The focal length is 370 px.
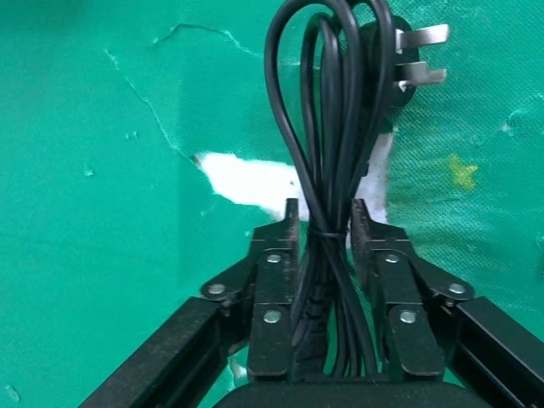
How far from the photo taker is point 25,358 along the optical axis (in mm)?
308

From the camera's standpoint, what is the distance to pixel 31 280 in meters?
0.29

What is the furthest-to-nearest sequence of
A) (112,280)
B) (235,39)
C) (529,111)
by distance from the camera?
(112,280) → (235,39) → (529,111)

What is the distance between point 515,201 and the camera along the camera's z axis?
0.16 metres

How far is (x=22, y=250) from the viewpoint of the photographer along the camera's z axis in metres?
0.29

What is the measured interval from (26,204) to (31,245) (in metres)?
0.03

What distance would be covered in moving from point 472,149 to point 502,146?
0.043 ft

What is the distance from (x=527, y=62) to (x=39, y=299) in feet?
1.13

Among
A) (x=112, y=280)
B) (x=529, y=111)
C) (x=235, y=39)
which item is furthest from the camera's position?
(x=112, y=280)

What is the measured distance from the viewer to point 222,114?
213mm

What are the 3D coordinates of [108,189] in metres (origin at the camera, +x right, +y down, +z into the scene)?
(-0.106, -0.009, 0.251)

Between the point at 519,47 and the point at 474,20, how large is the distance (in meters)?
0.02

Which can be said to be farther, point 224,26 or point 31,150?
point 31,150

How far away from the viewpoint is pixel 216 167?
8.64 inches

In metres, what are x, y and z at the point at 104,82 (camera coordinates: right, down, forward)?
(-0.104, -0.076, 0.240)

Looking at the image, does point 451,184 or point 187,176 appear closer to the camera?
point 451,184

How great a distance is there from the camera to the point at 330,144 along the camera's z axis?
14.9cm

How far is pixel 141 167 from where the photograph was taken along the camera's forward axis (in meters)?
0.24

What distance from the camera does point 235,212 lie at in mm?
219

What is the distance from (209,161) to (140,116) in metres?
0.05

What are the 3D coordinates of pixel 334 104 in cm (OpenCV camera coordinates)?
(2.5, -3.9, 14.4)

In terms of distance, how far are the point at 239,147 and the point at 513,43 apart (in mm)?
143

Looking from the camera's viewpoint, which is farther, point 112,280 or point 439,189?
point 112,280
